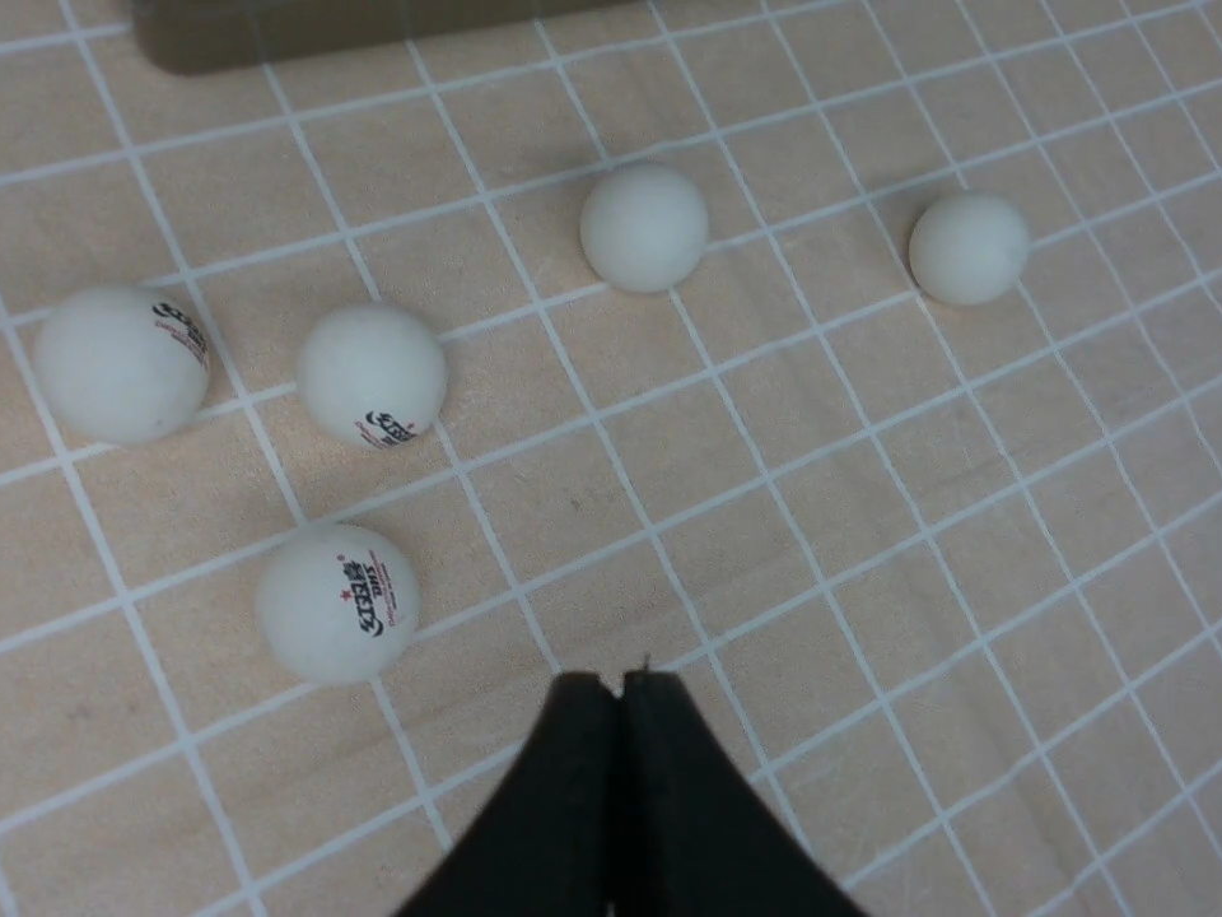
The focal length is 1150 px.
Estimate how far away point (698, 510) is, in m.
0.366
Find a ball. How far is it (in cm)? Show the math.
Position in the image: (119, 354)
Endpoints: (120, 287), (120, 443)
Apparent size = 443 − 287 = 156 px
Real size ≈ 3.8 cm
Depth = focal length × real size / apparent size = 1150 × 3.8 / 156 = 28.0 cm
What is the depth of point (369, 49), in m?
0.370
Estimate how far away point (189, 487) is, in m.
0.309
